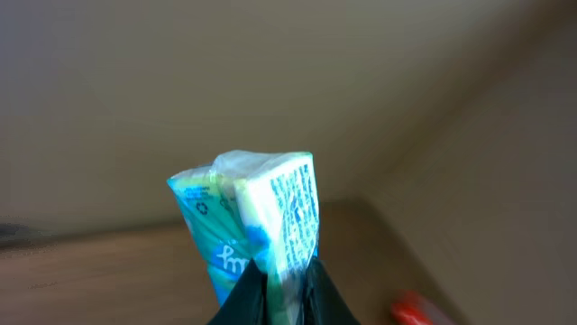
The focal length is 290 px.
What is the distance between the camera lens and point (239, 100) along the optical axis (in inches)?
10.22

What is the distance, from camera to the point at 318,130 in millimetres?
367

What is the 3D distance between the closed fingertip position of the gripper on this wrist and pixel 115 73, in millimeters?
166

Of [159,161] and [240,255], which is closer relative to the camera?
[240,255]

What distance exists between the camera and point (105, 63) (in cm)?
17.6

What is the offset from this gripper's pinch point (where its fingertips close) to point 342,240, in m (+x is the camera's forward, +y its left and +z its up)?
(0.418, -0.099, -0.103)

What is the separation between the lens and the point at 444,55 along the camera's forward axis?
379 mm

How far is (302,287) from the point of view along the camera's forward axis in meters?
0.084

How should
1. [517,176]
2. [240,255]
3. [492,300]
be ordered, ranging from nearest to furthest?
[240,255], [517,176], [492,300]

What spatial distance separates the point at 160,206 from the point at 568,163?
583mm

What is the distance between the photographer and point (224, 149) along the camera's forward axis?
29.6 centimetres

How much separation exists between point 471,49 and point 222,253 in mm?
448

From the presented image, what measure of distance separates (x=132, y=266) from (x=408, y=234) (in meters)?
0.523

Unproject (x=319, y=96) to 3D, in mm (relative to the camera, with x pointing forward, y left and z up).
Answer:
(319, -37, 72)

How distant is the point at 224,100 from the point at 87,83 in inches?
3.97

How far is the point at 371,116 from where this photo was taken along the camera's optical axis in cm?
40.9

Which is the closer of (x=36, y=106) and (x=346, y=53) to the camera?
(x=36, y=106)

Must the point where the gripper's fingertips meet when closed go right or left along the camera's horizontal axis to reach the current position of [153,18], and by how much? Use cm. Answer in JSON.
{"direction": "left", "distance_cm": 7.8}

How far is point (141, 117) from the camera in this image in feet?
0.713

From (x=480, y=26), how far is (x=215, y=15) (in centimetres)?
34.6

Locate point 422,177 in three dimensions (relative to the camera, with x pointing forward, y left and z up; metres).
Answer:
(0.579, -0.271, -0.030)

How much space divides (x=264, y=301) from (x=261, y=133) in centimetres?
24.5

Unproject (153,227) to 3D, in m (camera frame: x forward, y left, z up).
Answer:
(0.316, 0.143, -0.070)

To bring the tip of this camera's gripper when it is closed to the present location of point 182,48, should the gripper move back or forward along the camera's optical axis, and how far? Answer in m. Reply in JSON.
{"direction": "forward", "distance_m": 0.100}

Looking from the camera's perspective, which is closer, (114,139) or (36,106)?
(36,106)

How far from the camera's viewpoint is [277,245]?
0.248ft

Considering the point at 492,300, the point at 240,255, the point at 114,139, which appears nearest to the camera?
the point at 240,255
